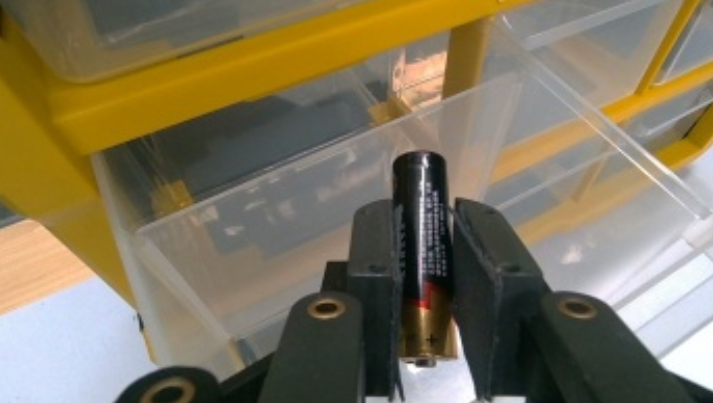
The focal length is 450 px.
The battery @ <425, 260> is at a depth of 9.5 centimetres.
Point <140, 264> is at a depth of 10.0 centimetres.
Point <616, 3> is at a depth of 15.6 centimetres.
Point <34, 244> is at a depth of 34.8 centimetres.
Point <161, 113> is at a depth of 10.6 centimetres.
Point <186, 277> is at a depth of 12.5 centimetres.
